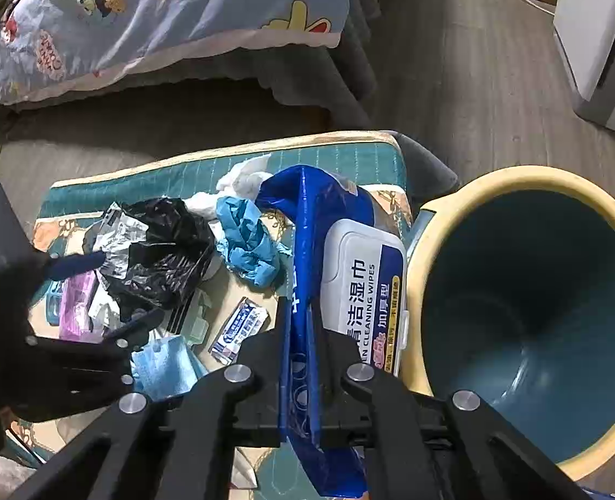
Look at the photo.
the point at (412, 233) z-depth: 24.5 centimeters
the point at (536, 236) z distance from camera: 28.5 centimeters
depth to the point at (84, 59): 52.8 centimeters
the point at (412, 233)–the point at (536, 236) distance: 16.0 centimeters
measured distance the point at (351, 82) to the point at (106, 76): 50.7 centimeters
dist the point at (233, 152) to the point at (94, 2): 47.9 centimeters
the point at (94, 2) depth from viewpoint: 40.0 centimeters
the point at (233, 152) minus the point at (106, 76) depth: -19.7 centimeters
